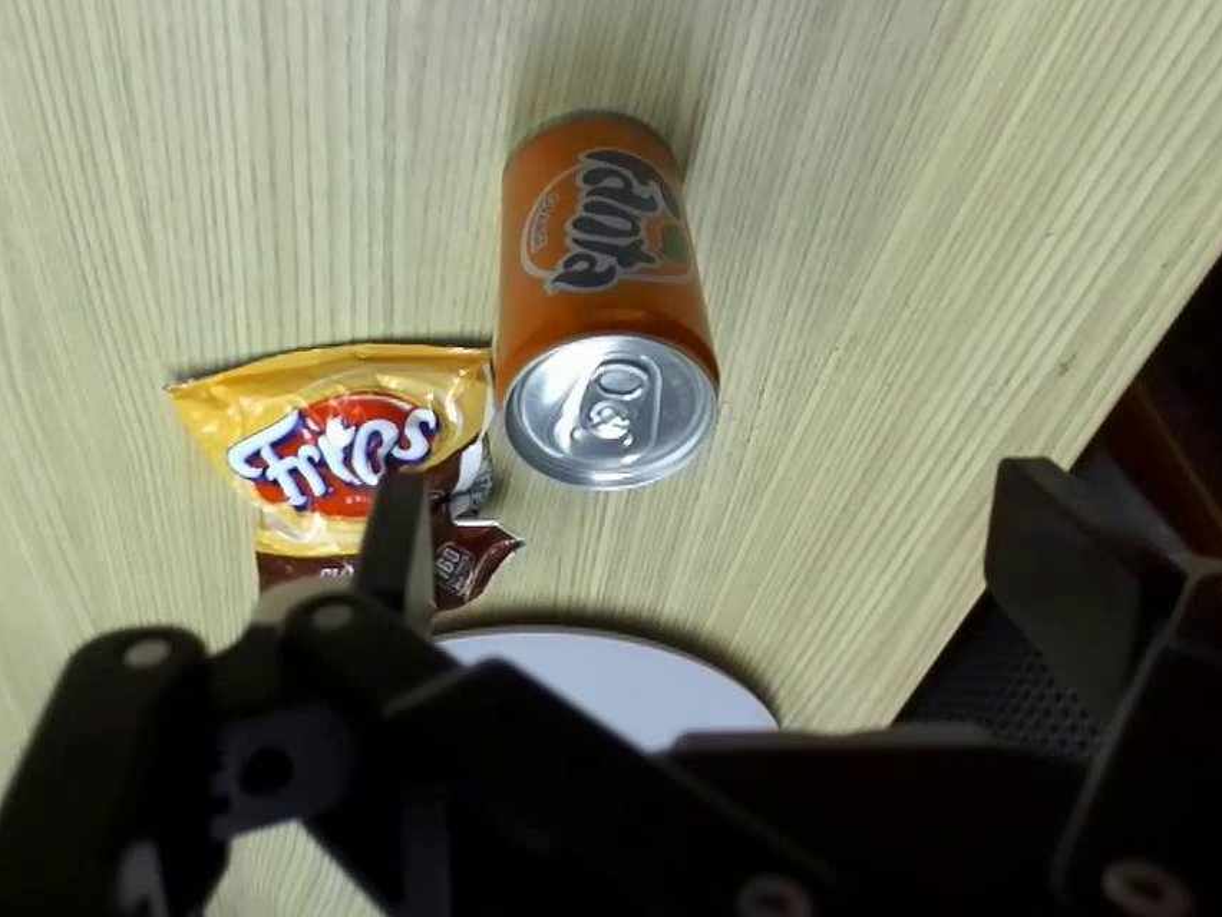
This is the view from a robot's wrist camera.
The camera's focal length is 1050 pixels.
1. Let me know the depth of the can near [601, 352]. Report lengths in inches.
10.0 in.
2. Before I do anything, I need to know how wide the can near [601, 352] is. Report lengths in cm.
5.2 cm.
